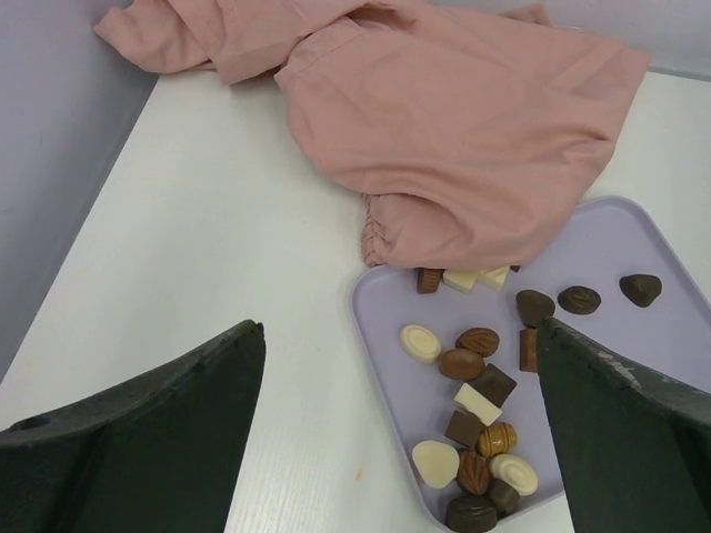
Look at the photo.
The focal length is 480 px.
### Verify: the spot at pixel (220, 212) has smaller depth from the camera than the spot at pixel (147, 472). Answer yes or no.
No.

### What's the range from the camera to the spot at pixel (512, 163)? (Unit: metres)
0.414 meters.

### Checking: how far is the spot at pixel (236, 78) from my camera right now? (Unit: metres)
0.502 meters.

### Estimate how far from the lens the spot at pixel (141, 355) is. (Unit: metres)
0.399 meters.

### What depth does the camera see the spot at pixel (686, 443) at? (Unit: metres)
0.065 meters.

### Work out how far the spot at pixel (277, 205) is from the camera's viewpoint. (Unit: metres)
0.461 meters.

